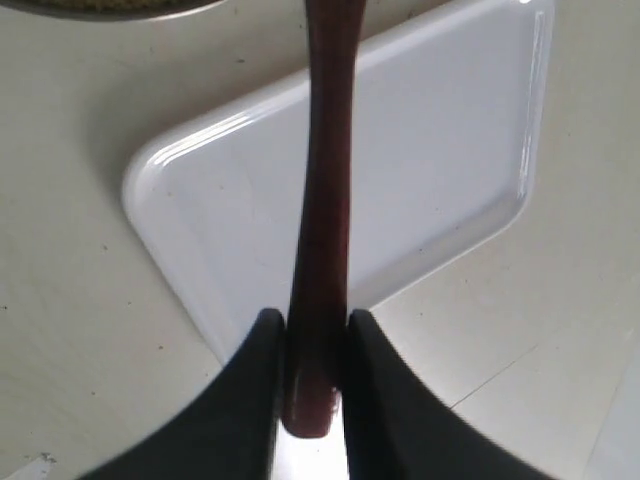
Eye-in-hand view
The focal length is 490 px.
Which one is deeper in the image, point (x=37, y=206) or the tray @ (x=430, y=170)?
The tray @ (x=430, y=170).

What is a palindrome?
A palindrome is a word or phrase that reads the same forwards and backwards, such as "level".

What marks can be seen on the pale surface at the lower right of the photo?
There is a thin dark line, like a scratch or crack, running diagonally across it.

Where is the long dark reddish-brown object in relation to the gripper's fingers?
Its lower end is between the two dark gripper fingers.

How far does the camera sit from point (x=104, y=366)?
Approx. 28.1 cm.

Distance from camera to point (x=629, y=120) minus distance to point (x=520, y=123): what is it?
Approx. 7.3 cm.

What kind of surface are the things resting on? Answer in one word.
Table

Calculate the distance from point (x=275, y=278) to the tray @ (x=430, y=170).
Approx. 12.4 cm.

